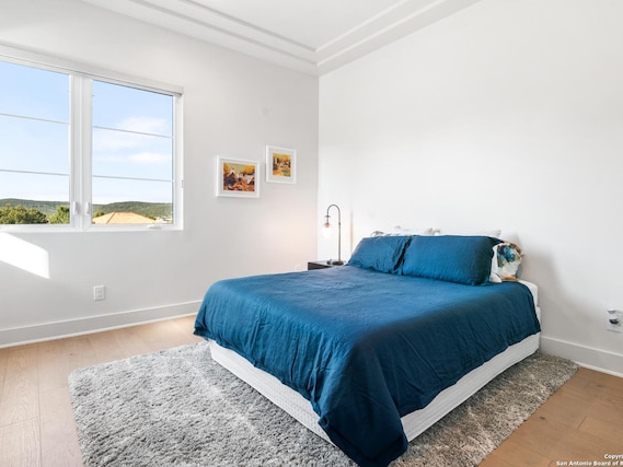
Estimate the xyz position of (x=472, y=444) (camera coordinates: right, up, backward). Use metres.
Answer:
(0.73, -0.96, -1.62)

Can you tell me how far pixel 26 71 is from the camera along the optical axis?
2754 mm

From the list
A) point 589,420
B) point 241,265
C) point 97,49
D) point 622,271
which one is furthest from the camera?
point 241,265

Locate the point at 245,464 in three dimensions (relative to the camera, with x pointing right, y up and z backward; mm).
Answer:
(-277, -970, -1463)

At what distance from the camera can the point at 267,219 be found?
4.19 meters

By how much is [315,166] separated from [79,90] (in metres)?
2.69

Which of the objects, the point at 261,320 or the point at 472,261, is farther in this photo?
the point at 472,261

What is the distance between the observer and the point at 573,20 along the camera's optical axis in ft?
8.28

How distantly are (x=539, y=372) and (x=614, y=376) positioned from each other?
488 millimetres

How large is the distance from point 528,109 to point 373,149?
1537mm

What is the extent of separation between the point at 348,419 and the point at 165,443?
88 cm

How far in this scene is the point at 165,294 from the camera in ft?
11.4

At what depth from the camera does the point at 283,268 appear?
4.37 meters

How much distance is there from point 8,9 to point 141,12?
0.97 m

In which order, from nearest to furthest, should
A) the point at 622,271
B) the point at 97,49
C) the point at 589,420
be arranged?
the point at 589,420 → the point at 622,271 → the point at 97,49

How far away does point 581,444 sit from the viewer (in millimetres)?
1672

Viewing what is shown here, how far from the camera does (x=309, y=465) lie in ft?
4.82

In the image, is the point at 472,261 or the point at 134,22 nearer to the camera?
the point at 472,261

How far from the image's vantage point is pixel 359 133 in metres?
4.11

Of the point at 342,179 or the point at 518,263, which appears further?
the point at 342,179

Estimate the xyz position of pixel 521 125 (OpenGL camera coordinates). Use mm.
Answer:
(1634, 844, -2789)

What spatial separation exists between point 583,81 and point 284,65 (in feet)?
9.76

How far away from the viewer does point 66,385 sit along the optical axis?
6.91 ft
